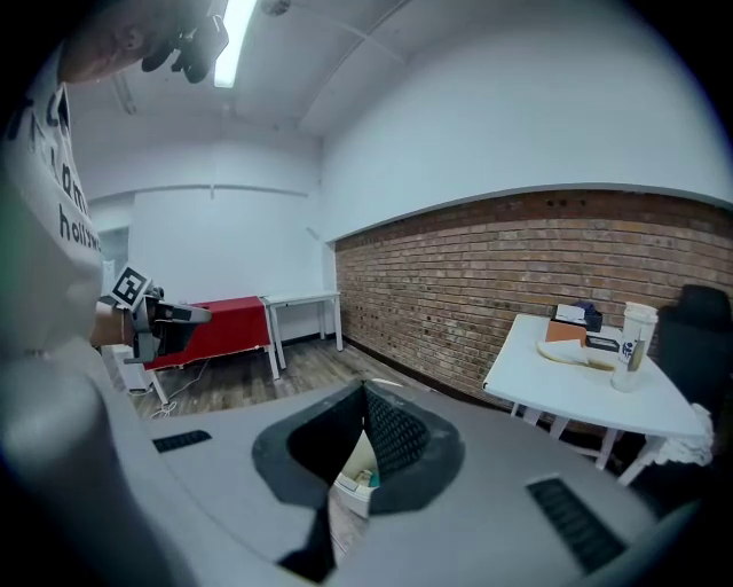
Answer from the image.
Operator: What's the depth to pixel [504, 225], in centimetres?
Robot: 82.1
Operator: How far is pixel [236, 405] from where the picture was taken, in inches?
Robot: 42.6
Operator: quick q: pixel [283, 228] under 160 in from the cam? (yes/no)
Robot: Yes
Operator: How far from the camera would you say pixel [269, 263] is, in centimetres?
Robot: 197.7
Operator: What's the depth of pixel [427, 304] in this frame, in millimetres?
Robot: 1329
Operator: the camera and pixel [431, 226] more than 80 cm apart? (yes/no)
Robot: Yes
